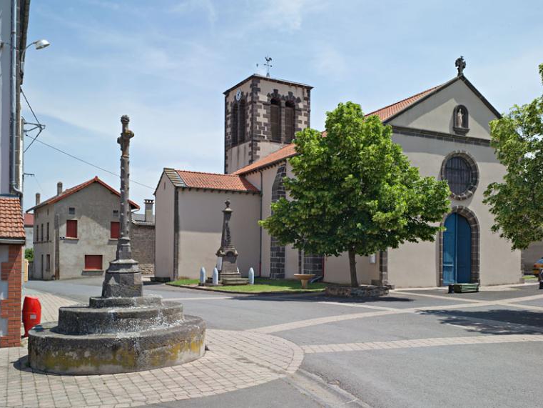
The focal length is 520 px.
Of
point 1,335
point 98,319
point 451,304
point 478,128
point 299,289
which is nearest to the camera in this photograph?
point 98,319

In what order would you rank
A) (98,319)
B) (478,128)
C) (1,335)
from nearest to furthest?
(98,319)
(1,335)
(478,128)

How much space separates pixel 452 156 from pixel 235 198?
1240 cm

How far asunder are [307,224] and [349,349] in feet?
34.4

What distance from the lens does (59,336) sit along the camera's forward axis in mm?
7310

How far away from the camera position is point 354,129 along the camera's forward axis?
19.0 metres

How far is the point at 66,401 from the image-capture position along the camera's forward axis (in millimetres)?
5897

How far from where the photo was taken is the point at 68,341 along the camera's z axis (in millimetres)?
7135

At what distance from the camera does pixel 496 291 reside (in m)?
22.0

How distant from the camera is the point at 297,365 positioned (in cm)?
761

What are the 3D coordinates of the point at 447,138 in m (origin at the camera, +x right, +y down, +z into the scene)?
(8.47, -3.17, 24.88)

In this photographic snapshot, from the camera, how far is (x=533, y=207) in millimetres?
13481

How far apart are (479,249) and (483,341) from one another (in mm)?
16604

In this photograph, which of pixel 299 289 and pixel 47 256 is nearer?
pixel 299 289

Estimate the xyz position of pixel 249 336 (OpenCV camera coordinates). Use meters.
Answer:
(-0.43, 2.60, 10.09)

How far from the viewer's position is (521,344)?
9.71m

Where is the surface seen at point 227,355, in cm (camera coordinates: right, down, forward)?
(-71, 243, 829)

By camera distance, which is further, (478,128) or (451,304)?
(478,128)

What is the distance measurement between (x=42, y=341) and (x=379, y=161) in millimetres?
13792

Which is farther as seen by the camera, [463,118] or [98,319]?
[463,118]

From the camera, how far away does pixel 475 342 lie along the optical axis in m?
9.67

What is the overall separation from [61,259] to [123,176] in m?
32.7

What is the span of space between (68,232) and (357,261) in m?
25.0
